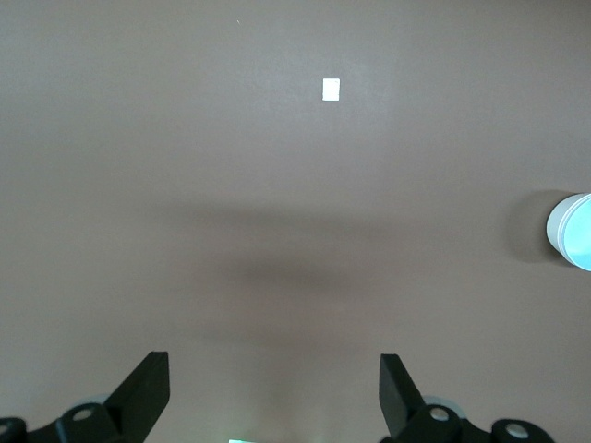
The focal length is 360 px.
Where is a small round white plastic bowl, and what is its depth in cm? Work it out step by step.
Location: (569, 221)
Edge pixels: (568, 197), (568, 260)
Size in pixels = 260 − 197 = 63 px
Physical size ≈ 9.8 cm
Depth = focal length × physical size ÷ size in pixels = 360 × 9.8 ÷ 63 = 56.0 cm
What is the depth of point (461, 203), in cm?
57.2
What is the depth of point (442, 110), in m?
0.539
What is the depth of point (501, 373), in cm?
64.1
